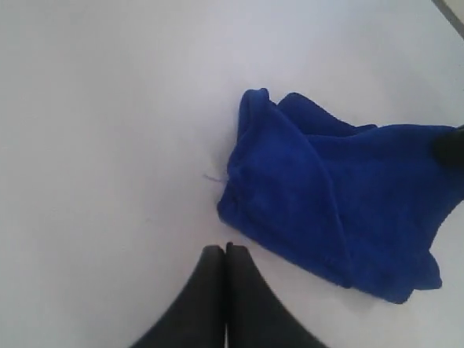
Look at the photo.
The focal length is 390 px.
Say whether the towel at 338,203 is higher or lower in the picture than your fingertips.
higher
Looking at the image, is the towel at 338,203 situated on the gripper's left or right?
right
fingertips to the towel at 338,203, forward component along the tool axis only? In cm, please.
19.9 cm
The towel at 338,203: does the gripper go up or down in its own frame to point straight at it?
down
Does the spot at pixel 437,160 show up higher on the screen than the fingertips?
yes
